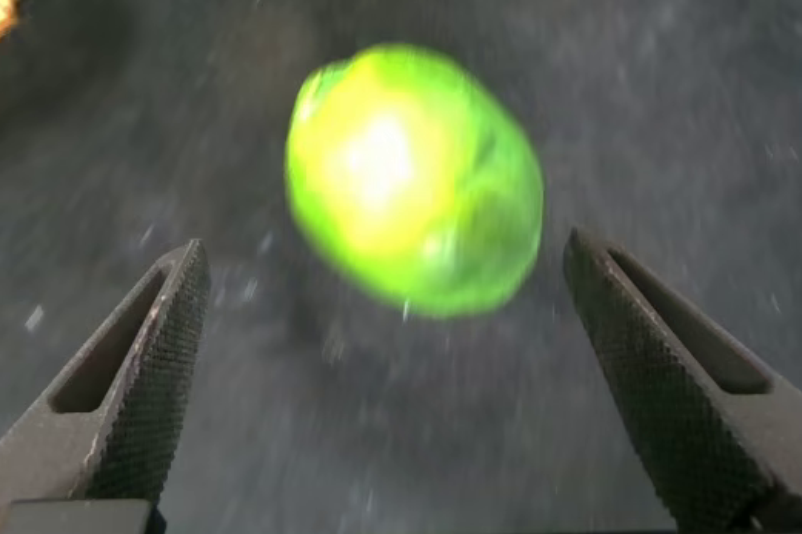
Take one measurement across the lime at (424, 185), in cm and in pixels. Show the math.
Real size ≈ 8.0 cm
Edges: (298, 95), (534, 265)
Size in pixels = √((534 - 298)² + (265 - 95)²) = 291 px
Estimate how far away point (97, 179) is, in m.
0.162
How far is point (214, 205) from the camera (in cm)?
16.9
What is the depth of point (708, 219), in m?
0.202
